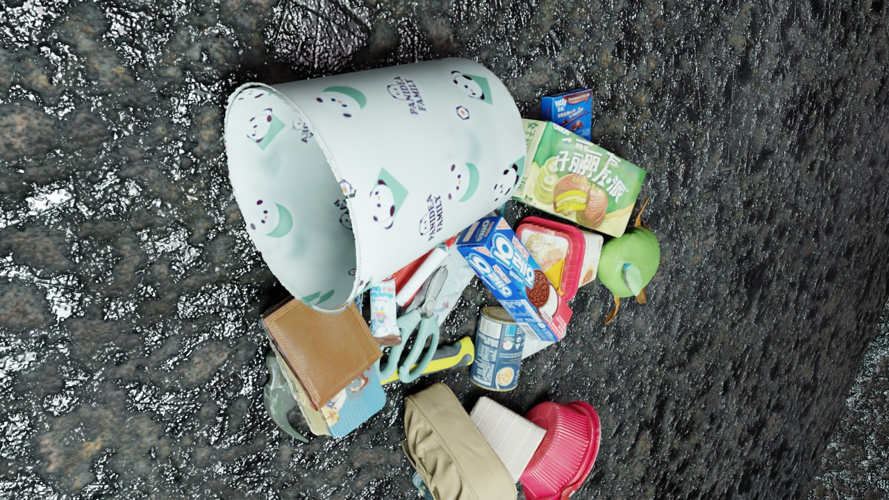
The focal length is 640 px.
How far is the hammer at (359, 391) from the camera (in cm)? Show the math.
Opposite edges: (266, 365), (474, 357)
Actual span across the line of sight ≈ 28.3 cm
Apparent span = √((474 - 266)² + (365 - 357)²) = 208 px
Distance from the camera = focal length × actual span / apparent span = 640 × 28.3 / 208 = 87.1 cm
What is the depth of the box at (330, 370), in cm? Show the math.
Opposite edges: (301, 301), (301, 441)
Actual span across the line of sight ≈ 16.4 cm
Apparent span = 441 - 301 = 140 px
Distance from the camera = focal length × actual span / apparent span = 640 × 16.4 / 140 = 75.0 cm
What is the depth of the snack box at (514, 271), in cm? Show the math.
Opposite edges: (472, 223), (560, 340)
Actual span across the line of sight ≈ 20.2 cm
Apparent span = √((560 - 472)² + (340 - 223)²) = 146 px
Distance from the camera = focal length × actual span / apparent span = 640 × 20.2 / 146 = 88.5 cm
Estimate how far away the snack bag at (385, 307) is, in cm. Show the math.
Opposite edges: (380, 281), (387, 346)
Actual span across the line of sight ≈ 8.1 cm
Apparent span = √((387 - 380)² + (346 - 281)²) = 65 px
Distance from the camera = focal length × actual span / apparent span = 640 × 8.1 / 65 = 79.8 cm
